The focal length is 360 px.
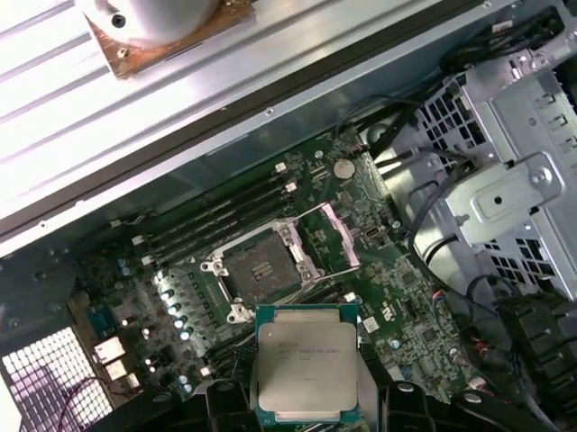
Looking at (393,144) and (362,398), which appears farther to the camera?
(393,144)

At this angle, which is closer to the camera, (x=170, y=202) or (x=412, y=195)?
(x=170, y=202)

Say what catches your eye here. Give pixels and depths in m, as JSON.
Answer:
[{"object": "cpu", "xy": [306, 369], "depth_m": 0.153}]

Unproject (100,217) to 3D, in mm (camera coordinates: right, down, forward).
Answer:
(-136, -2, 260)

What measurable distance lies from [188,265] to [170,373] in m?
0.104

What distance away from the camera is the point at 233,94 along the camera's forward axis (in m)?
0.367

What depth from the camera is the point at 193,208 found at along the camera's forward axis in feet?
1.120

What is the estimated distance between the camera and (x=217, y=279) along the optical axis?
335 mm

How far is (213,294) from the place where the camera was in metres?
0.340

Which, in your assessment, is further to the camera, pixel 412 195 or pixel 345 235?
pixel 412 195

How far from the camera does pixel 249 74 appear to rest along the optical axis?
36.8 centimetres

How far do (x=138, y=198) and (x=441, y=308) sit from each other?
0.954ft

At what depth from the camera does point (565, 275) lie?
0.880ft

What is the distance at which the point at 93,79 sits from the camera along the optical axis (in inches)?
14.41

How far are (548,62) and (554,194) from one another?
95 mm

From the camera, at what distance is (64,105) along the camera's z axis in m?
0.365

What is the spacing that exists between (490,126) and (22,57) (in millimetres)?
450

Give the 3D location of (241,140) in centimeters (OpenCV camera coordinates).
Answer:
(-3.1, -5.4, 24.5)
